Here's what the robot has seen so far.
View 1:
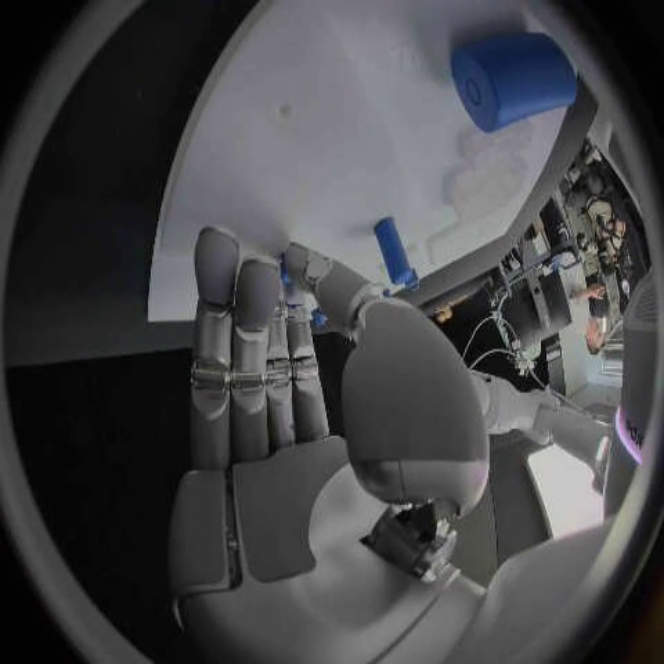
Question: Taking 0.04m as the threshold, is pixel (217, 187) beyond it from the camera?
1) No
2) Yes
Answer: 2)

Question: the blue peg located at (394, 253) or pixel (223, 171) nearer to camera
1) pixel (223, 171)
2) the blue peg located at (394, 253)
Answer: 1)

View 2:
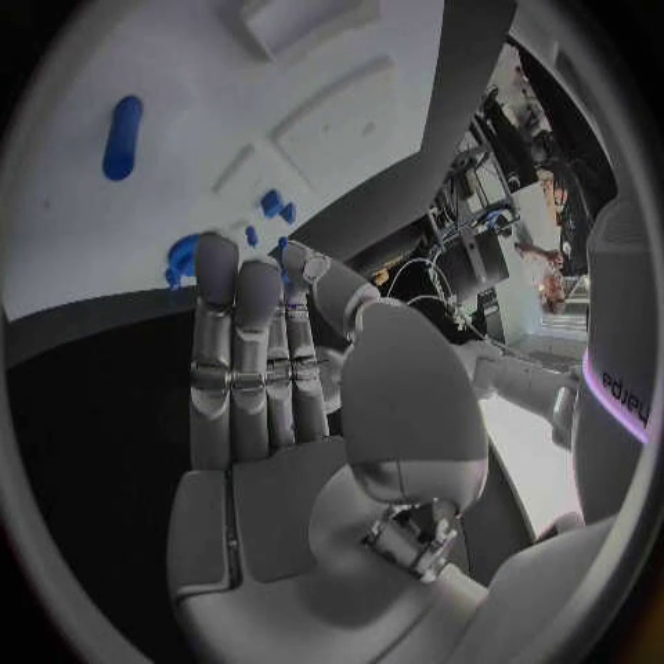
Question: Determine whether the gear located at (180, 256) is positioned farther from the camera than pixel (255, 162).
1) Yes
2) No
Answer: 1)

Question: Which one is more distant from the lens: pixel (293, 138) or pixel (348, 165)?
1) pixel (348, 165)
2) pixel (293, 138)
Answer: 1)

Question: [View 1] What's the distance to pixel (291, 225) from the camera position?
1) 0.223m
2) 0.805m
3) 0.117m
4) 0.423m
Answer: 3)

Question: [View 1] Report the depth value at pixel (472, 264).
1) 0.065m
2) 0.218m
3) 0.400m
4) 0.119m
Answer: 3)

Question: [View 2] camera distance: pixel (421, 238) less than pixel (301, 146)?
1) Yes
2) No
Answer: 2)

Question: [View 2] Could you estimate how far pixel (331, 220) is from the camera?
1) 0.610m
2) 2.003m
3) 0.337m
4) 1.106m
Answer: 3)

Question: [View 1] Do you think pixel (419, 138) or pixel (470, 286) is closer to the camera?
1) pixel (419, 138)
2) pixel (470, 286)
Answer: 1)

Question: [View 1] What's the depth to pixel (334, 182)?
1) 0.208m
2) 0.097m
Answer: 2)

